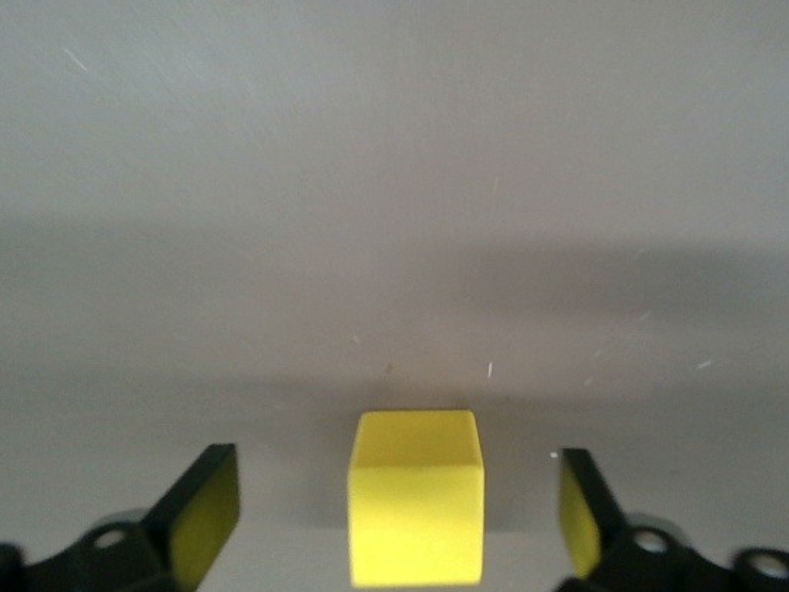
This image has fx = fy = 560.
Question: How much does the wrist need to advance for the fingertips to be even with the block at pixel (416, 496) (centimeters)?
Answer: 3.1 centimeters

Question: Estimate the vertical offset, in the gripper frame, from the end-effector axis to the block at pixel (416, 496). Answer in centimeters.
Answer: 2.8 centimeters down

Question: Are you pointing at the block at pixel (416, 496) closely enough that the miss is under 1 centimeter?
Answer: No

